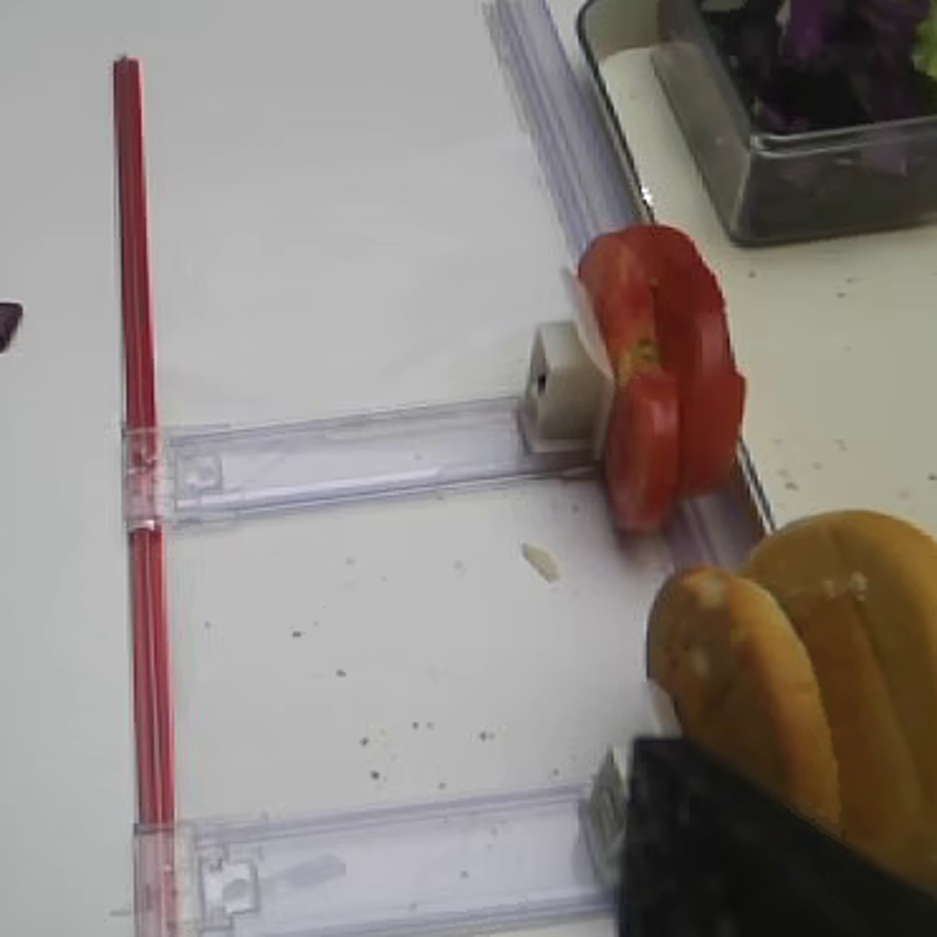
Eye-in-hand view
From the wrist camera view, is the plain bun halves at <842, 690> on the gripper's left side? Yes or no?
no
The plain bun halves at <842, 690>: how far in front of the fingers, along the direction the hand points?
13.9cm
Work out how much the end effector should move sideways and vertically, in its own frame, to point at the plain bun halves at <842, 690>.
right 12.2cm, then down 6.0cm
